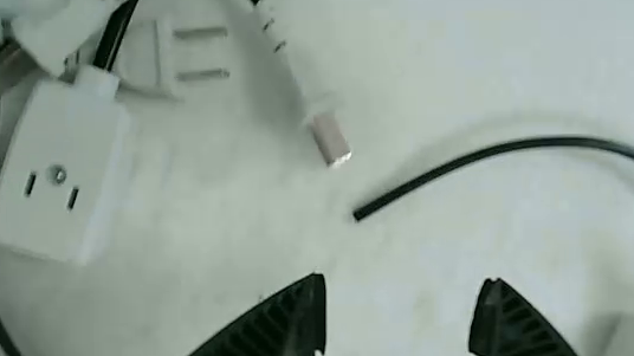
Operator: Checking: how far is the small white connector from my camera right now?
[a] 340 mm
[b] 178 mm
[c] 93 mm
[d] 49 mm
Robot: [b]
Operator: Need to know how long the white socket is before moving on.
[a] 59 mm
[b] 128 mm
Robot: [a]
